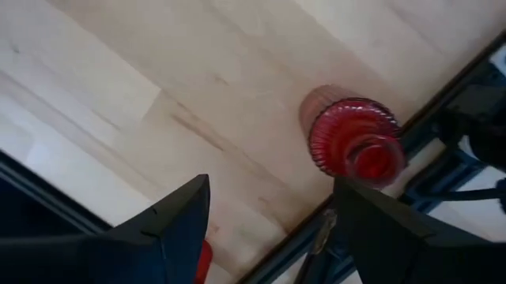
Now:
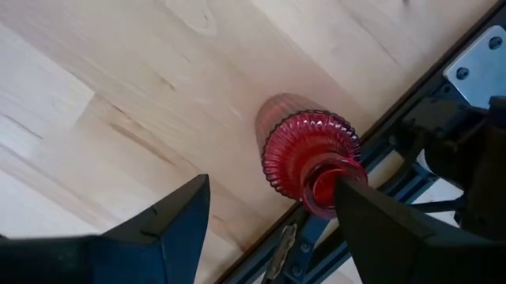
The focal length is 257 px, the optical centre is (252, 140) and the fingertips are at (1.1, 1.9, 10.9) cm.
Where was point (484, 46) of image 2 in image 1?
out of view
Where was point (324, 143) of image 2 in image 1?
[364, 126]
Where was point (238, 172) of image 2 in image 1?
[283, 156]
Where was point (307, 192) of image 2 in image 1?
[349, 167]
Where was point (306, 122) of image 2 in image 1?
[347, 108]
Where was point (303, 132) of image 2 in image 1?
[345, 116]
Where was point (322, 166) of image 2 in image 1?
[363, 143]
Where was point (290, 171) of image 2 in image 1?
[333, 151]
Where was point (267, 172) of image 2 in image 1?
[313, 153]
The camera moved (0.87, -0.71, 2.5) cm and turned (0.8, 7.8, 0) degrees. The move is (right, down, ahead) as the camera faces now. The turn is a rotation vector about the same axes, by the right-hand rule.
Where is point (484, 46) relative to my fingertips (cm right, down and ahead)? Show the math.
Match in image 1: out of view, so can't triangulate
Estimated depth ≈ 19.5 cm
Right of the camera ≈ 17.8 cm
Down from the camera ≈ -7.3 cm
Offset = (right, down, depth) − fingertips = (17.8, -7.3, 19.5) − (1.1, 1.9, 10.9) = (16.7, -9.2, 8.6) cm
Is that point where the fingertips would close? no
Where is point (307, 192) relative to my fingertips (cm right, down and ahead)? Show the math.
Match in image 1: (349, 167)
Lens distortion: small
With the camera's turn undone = (349, 167) rotated by (-0.8, -7.8, 0) degrees = (311, 169)
Shift in y = 169 − 192 = -23 px
Pixels from centre = 169 − 140 = 29 px
Depth = (focal length × move down − pixels from centre × move ahead) ÷ shift = (257 × (-0.71) − 29 × 2.5) ÷ (-23) = (-182.47 − 72.5) ÷ (-23) = -254.97 ÷ (-23) = 11.1 cm
Right of the camera = (x − centre x) × depth ÷ focal length = (307 − 252) × 11.1 ÷ 257 = 2.4 cm
Down from the camera = (y − centre y) × depth ÷ focal length = (192 − 140) × 11.1 ÷ 257 = 2.2 cm
Offset = (right, down, depth) − fingertips = (2.4, 2.2, 11.1) − (1.1, 1.9, 10.9) = (1.3, 0.3, 0.2) cm
Is that point where the fingertips would close? yes
